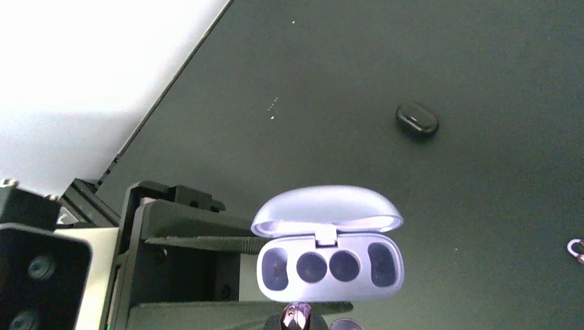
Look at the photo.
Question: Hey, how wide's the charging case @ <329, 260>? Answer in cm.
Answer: 5.7 centimeters.

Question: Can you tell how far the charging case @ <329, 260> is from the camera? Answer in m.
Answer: 0.129 meters.

